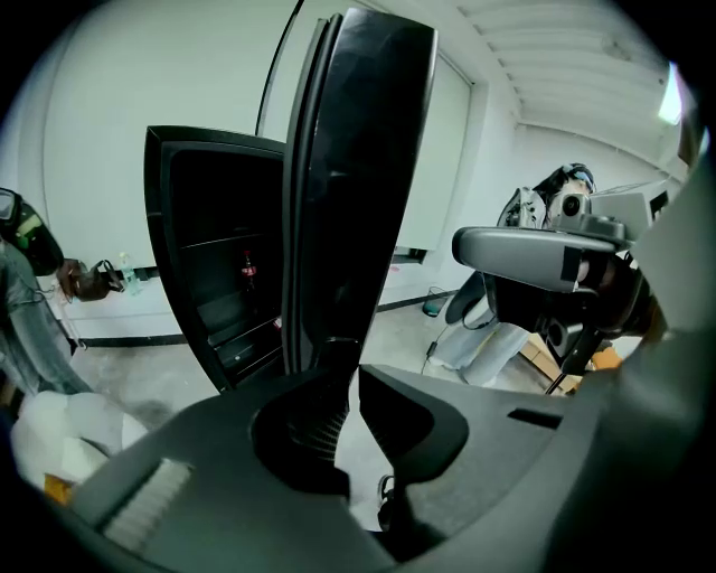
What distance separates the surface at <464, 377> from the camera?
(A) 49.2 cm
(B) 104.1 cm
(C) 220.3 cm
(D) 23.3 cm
B
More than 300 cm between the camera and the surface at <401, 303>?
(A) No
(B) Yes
A
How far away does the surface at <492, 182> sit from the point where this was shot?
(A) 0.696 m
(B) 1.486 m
B
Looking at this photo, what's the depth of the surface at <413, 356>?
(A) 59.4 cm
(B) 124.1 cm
B
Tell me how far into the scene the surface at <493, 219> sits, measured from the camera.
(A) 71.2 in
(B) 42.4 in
A
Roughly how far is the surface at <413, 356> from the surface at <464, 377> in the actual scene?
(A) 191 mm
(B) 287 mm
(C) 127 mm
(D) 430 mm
D
